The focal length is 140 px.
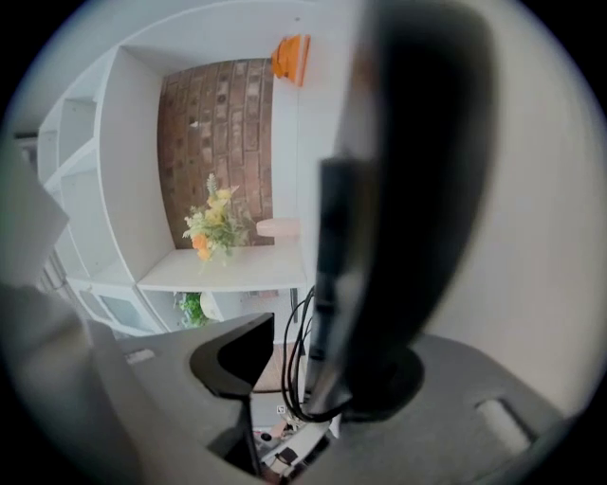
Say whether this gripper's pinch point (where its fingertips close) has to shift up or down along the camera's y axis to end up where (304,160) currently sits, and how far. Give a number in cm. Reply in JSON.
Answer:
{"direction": "up", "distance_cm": 24.8}

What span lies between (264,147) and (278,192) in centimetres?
20.0

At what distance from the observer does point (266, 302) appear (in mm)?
611

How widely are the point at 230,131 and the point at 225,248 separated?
451mm

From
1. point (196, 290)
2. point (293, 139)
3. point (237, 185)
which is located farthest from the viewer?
point (237, 185)

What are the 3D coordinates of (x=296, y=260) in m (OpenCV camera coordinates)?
(-0.025, 0.052, 0.433)

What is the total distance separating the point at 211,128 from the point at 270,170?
0.958ft

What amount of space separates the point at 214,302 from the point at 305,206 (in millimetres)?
344

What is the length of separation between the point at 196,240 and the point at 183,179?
15.20 inches

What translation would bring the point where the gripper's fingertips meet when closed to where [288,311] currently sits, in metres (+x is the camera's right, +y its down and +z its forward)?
(-0.060, 0.237, 0.465)

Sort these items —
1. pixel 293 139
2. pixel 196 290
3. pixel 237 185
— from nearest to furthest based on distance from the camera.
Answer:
pixel 196 290 < pixel 293 139 < pixel 237 185

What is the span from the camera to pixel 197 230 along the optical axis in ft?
0.924

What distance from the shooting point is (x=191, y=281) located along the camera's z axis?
31.2cm

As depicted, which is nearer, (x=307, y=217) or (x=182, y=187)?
(x=307, y=217)

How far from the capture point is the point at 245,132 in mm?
434

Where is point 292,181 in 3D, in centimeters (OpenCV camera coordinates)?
(-4.0, -20.6, 45.5)

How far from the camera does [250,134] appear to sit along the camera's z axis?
443 mm

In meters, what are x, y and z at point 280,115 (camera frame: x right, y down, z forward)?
(-0.077, -0.404, 0.359)

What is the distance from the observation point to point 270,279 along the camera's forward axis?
349mm

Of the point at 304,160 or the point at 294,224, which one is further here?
the point at 294,224

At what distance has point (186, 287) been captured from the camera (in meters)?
0.294

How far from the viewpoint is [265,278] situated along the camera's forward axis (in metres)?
0.350

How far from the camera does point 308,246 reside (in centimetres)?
33.1

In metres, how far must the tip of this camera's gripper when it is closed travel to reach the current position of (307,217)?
0.246

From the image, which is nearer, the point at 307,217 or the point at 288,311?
the point at 307,217

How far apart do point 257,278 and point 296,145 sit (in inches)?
16.47
